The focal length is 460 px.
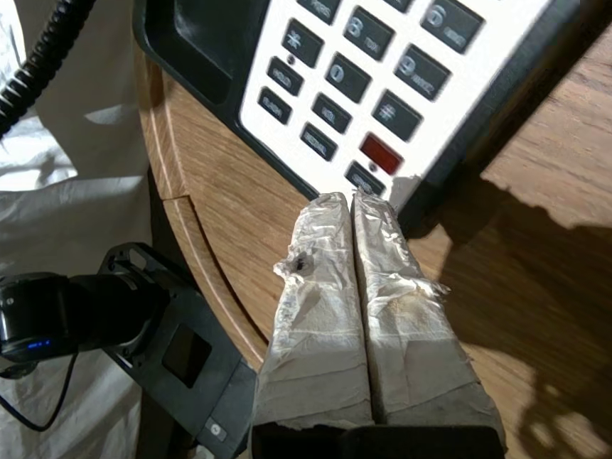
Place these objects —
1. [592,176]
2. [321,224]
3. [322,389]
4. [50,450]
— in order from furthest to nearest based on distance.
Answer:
[50,450], [592,176], [321,224], [322,389]

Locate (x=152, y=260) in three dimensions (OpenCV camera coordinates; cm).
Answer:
(-18.9, 3.8, 55.7)

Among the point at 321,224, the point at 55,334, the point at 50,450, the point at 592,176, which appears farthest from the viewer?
the point at 50,450

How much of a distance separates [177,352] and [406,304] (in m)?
0.50

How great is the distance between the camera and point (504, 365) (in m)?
0.18

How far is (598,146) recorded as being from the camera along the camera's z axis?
5.48 inches

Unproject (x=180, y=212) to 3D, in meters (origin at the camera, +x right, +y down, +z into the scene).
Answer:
(-0.070, -0.009, 0.251)

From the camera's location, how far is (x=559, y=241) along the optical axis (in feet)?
0.51

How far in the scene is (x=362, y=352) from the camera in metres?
0.08

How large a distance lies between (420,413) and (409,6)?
0.11 meters

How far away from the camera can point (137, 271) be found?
55.6cm

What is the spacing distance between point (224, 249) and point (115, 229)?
518mm

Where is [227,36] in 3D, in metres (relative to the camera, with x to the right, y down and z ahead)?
(-0.032, -0.077, 0.182)

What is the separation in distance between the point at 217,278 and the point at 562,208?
0.17 metres

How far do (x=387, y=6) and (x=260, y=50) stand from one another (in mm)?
52

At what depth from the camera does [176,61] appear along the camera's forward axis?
19.4 centimetres

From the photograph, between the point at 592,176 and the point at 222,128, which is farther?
the point at 222,128

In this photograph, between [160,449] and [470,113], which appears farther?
[160,449]

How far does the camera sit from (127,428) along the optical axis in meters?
1.03

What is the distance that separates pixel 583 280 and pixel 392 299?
4.07 inches

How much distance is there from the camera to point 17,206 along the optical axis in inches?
22.33

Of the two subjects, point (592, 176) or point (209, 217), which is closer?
point (592, 176)

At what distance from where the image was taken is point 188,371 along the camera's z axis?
0.53 meters
